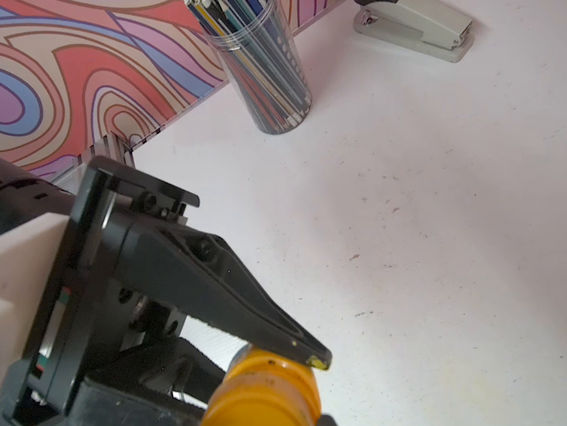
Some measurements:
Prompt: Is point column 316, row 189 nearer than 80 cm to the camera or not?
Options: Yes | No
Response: Yes

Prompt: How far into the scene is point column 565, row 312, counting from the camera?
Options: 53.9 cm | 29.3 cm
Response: 29.3 cm

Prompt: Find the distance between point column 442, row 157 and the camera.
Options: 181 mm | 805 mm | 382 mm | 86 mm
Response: 382 mm

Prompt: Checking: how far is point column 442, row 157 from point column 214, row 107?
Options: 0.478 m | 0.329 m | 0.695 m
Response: 0.329 m

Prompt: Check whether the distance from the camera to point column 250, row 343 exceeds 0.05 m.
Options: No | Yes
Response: Yes

